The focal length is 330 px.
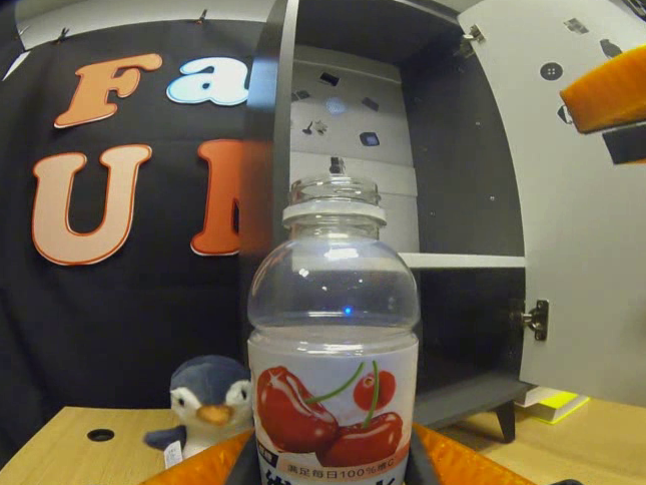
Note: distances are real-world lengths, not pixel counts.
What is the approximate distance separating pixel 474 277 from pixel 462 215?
139mm

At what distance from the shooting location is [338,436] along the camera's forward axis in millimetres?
80

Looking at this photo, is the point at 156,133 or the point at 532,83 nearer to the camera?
the point at 532,83

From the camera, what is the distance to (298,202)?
0.114 m

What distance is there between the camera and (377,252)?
0.106 meters

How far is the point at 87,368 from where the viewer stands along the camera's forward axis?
53.4cm

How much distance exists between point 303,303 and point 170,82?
92.7 cm

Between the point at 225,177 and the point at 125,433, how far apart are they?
0.647m

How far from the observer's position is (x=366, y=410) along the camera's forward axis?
8.3 centimetres

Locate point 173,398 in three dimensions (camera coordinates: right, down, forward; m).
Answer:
(-0.169, 0.189, 0.287)

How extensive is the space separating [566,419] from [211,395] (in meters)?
0.603

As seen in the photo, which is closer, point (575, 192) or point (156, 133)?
point (575, 192)

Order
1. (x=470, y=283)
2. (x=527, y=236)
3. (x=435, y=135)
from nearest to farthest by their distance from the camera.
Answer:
(x=527, y=236) → (x=470, y=283) → (x=435, y=135)

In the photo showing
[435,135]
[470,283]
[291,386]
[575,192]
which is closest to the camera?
[291,386]

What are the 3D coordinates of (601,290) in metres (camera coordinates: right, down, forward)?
(0.333, 0.048, 0.272)

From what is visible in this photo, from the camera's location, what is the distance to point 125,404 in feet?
1.809

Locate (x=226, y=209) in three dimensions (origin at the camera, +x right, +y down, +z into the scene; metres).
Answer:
(-0.215, -0.087, 0.696)

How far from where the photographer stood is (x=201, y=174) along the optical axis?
69.2 centimetres

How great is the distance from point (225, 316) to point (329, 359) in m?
0.637

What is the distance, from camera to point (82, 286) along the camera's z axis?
1.840 feet

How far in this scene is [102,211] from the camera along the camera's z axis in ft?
1.989
